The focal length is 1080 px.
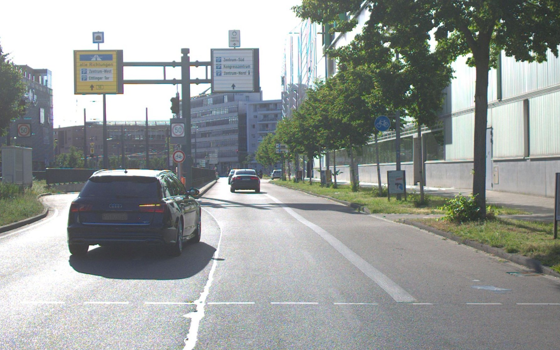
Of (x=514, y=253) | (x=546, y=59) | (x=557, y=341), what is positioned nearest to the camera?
(x=557, y=341)

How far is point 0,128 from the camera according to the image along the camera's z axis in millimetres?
45693

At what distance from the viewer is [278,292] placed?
13.5 m

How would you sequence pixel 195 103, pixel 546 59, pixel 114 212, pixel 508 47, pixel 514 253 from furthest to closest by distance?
pixel 195 103 → pixel 546 59 → pixel 508 47 → pixel 514 253 → pixel 114 212

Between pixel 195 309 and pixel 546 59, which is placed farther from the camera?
pixel 546 59

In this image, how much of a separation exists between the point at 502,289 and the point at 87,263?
6.72m

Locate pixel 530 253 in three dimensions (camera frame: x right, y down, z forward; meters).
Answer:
(4.11, 1.29, 17.67)

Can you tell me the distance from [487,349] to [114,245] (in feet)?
26.9

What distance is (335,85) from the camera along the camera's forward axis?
213 feet

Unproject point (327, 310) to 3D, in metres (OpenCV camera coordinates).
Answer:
(0.52, 1.48, 11.80)

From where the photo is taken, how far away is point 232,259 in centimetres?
1812

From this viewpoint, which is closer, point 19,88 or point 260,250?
point 260,250

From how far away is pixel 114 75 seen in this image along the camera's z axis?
5620 cm

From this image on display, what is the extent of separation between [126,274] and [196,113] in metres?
35.1

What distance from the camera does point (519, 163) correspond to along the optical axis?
43.3 m

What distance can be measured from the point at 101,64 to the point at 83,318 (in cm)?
4634

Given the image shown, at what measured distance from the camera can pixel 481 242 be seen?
2049 centimetres

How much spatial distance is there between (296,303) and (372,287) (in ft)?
6.35

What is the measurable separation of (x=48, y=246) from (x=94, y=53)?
37090 millimetres

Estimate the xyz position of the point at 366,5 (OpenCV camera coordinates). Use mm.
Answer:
(2139, -4164, 26540)

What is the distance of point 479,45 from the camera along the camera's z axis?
24.7 m

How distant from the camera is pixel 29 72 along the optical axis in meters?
45.9
